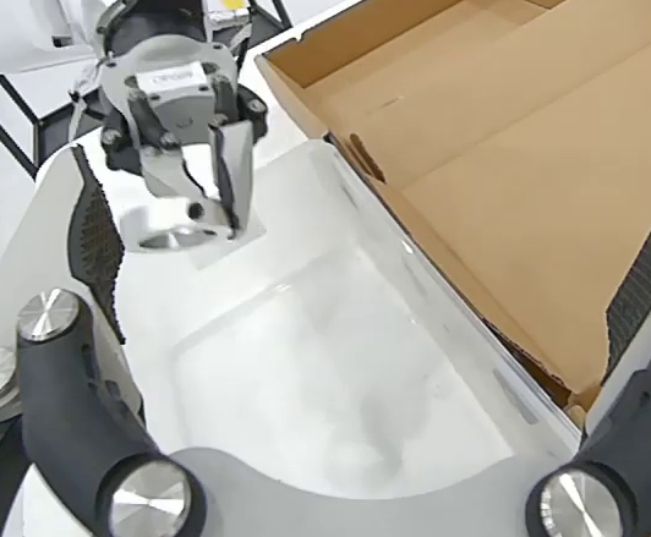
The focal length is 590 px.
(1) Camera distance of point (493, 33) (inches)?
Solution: The camera is 24.4 inches from point (493, 33).
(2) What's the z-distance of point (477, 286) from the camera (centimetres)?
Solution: About 35.1 centimetres.
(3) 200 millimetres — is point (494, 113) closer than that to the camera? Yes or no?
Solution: No
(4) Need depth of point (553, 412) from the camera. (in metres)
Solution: The depth is 0.260 metres.
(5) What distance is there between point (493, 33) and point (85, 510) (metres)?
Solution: My estimate is 0.645 metres.
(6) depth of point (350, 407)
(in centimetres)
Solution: It's about 41.2 centimetres away.
